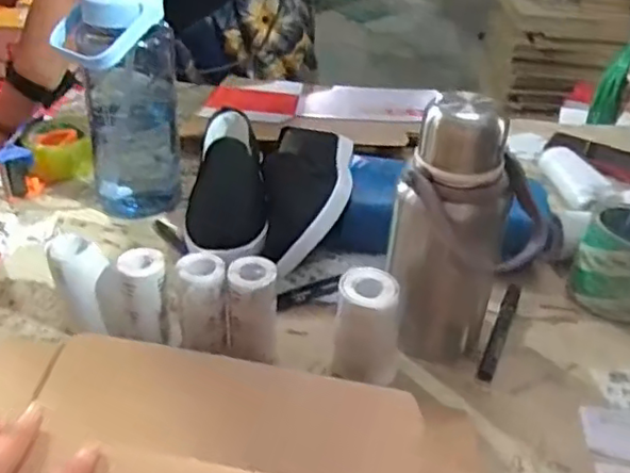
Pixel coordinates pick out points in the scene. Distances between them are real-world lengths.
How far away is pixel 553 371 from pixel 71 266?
0.456 m

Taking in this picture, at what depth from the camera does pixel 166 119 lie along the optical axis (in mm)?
798

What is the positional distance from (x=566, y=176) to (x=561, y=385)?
1.289 ft

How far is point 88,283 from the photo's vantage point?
1.961 feet

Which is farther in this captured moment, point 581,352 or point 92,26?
point 92,26

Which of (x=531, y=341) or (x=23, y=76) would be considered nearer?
(x=531, y=341)

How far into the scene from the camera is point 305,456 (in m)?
0.450

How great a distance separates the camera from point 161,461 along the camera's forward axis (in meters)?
0.345

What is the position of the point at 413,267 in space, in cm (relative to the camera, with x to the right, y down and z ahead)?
(8.7, 2.8, 60.9)

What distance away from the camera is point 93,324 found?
0.614 m

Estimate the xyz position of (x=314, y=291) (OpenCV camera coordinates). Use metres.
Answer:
(-0.002, 0.059, 0.719)

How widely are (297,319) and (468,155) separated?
24.9 cm

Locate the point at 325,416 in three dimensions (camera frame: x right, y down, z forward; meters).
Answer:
(0.006, 0.127, 0.475)

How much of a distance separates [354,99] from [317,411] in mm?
913

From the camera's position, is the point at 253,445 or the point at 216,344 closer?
the point at 253,445

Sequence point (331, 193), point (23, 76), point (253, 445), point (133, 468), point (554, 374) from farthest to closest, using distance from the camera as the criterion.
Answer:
point (23, 76)
point (331, 193)
point (554, 374)
point (253, 445)
point (133, 468)

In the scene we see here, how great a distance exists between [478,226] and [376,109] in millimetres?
766

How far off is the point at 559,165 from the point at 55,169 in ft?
2.309

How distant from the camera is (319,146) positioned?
0.819m

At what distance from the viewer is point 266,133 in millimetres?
997

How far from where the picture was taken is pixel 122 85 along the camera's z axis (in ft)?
2.552

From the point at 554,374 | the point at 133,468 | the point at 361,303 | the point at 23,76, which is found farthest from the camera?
the point at 23,76

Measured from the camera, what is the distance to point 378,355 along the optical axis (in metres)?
0.593
